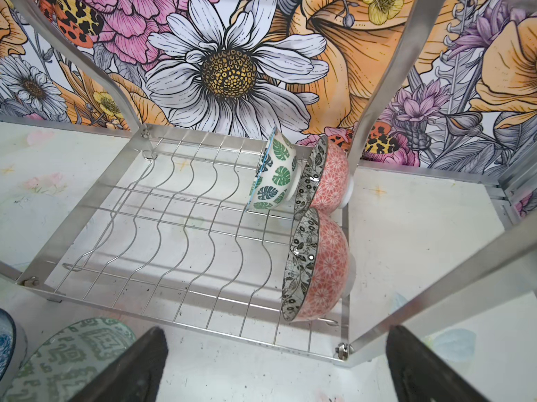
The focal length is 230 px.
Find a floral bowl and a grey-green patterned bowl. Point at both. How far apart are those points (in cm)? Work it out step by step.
Floral bowl: pixel (277, 167), depth ≈ 28.8 cm
Grey-green patterned bowl: pixel (80, 350), depth ≈ 25.8 cm
Offset across the image ≈ 29.2 cm
Depth offset = 28.8 − 25.8 = 3.0 cm
Straight-line distance = √(offset across the image² + depth offset²) = √(29.2² + 3.0²) = 29.4 cm
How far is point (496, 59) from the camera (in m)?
0.334
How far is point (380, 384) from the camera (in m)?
0.266
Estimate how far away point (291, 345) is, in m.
0.288
